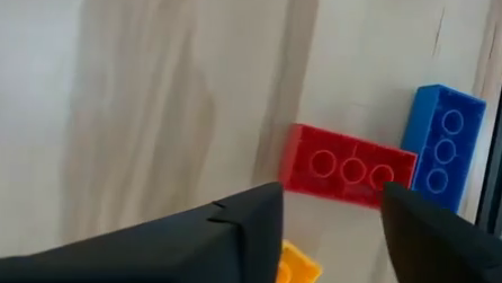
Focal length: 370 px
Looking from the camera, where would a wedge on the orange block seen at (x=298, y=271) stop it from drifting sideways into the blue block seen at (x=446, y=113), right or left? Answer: right
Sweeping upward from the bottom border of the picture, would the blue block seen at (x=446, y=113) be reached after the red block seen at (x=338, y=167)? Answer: yes
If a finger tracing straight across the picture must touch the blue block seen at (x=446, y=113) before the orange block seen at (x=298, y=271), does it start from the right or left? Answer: right
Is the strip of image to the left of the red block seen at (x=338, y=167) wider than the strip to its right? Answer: yes
